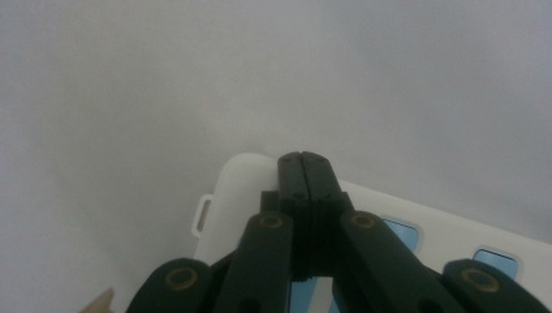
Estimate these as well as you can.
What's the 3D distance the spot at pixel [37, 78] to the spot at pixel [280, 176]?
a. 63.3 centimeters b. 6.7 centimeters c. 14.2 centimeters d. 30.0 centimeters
c
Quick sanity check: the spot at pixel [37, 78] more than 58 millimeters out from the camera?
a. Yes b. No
a
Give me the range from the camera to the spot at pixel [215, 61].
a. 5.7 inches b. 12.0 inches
a
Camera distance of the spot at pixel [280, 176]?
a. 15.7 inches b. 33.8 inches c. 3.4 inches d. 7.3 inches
c
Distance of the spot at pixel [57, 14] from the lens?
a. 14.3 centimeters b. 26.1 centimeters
a
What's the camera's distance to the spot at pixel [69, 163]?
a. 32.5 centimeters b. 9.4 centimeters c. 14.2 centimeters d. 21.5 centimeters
c
